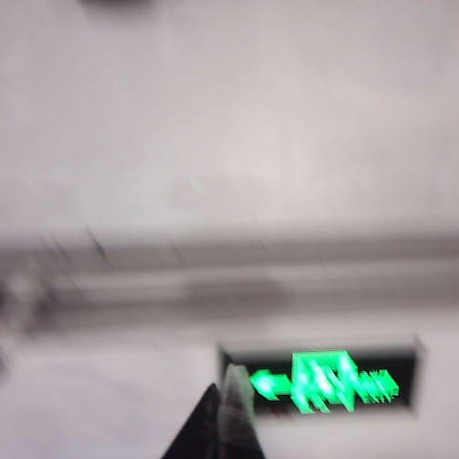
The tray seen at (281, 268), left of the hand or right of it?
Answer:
The answer is right.
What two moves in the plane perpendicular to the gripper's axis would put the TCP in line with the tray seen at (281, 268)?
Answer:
You'd move 2.6 cm right and 15.3 cm down.
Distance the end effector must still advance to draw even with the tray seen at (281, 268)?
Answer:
Looks like 25.2 cm.
